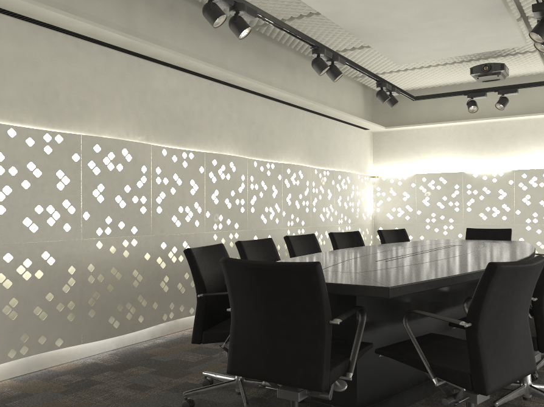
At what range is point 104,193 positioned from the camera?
11.5 feet

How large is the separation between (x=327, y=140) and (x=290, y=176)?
43.2 inches

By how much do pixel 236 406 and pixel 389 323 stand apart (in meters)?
0.82

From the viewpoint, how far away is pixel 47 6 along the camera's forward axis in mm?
2933

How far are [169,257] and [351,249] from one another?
1.34 metres

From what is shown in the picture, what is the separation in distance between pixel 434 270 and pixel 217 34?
3.05 meters

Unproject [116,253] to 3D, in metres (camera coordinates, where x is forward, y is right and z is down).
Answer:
(3.61, -1.04, 0.34)

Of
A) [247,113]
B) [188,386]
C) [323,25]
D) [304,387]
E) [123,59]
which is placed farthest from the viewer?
[247,113]

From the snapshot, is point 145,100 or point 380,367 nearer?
point 380,367

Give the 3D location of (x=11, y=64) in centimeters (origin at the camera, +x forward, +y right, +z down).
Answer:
(305, -146, -78)

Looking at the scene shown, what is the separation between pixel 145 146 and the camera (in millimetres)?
3809

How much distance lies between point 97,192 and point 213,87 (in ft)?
4.99

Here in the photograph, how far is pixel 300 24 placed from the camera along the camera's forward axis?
178 inches

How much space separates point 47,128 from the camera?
324 centimetres

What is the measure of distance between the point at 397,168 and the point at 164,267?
431 centimetres

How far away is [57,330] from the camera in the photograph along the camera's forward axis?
10.6 feet

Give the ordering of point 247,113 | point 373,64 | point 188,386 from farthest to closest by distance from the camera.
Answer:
point 373,64, point 247,113, point 188,386

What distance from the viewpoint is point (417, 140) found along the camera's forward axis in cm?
720

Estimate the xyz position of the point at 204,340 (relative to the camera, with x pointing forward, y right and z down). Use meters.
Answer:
(2.49, -0.31, 0.64)

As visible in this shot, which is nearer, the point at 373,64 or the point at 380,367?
the point at 380,367

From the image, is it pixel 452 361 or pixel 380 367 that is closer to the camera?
pixel 452 361

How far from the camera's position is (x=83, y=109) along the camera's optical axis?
11.3 feet

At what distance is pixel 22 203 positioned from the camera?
9.92ft
